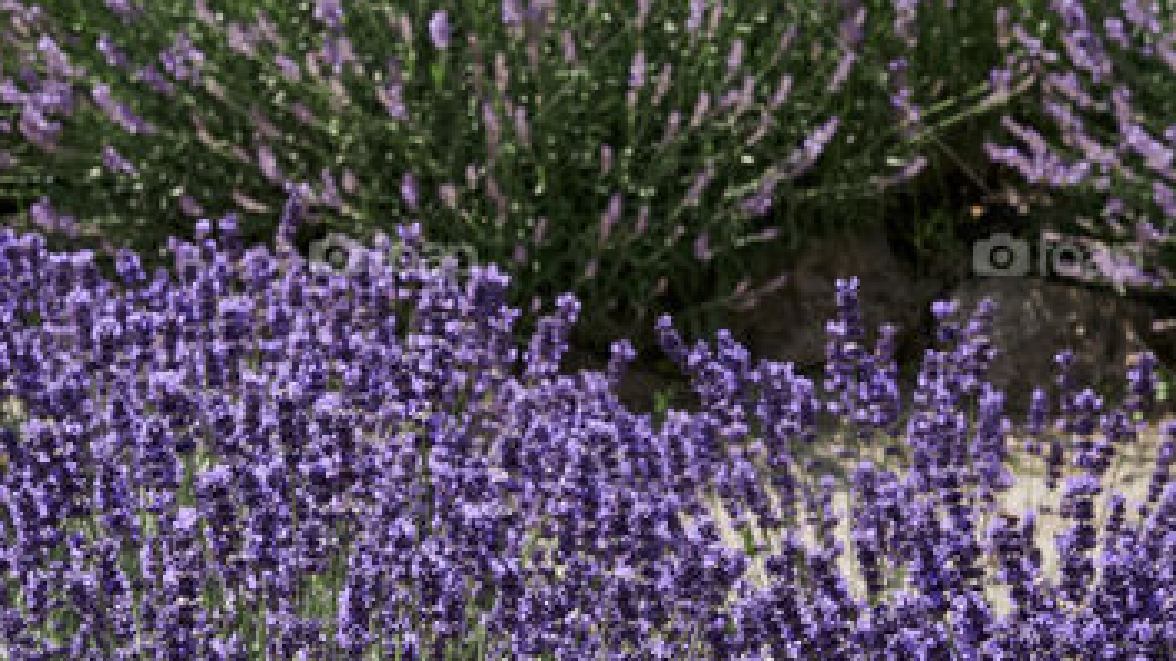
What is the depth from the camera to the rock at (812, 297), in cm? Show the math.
Edges: (724, 328), (954, 264)
Physical size across the line of sight ≈ 37.1 cm
Size in the image = sqrt((954 - 724)^2 + (328 - 264)^2) = 239 px
Focal length ≈ 3390 px
Distance from the camera = focal length * physical size / size in the image = 3390 * 37.1 / 239 = 526.2 cm
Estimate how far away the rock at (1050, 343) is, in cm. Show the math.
Edges: (968, 323), (1134, 323)
Physical size across the line of sight ≈ 25.8 cm
Size in the image = 1134 - 968 = 166 px
Distance from the camera = focal length * physical size / size in the image = 3390 * 25.8 / 166 = 526.9 cm
